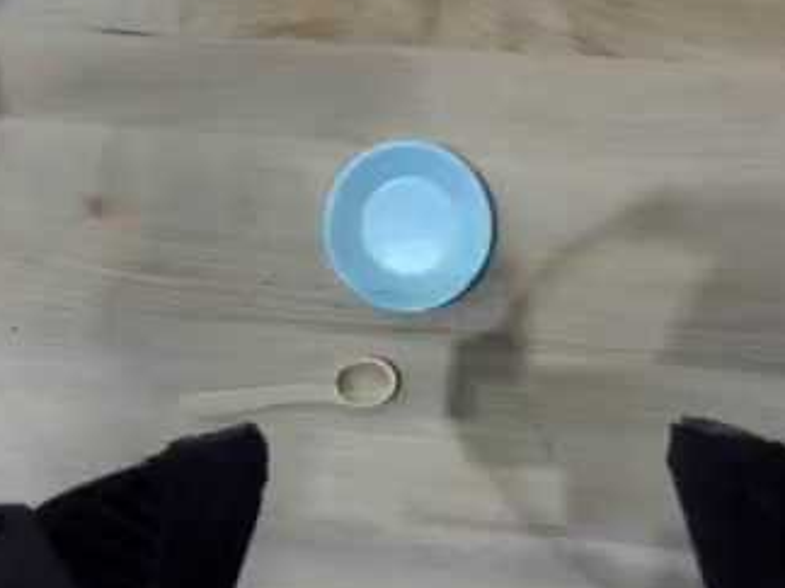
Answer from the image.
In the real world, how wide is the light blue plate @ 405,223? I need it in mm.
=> About 81 mm.
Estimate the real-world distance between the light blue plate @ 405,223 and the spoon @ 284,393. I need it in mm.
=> About 103 mm.
